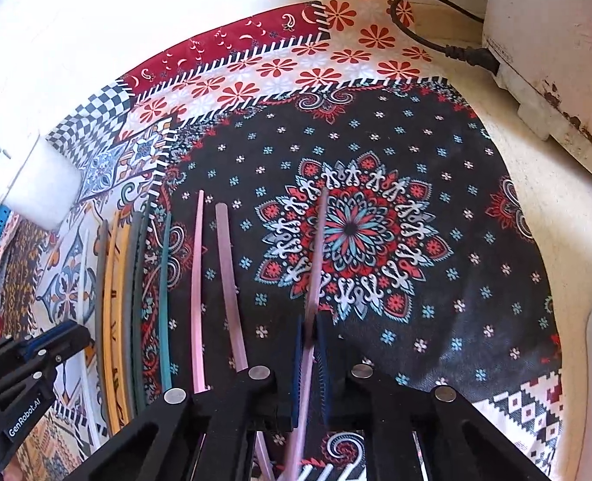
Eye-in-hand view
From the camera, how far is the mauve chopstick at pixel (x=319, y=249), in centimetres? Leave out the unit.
13.8
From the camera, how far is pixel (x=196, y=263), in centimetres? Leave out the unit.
15.1
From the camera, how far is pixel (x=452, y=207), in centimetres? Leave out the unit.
13.3
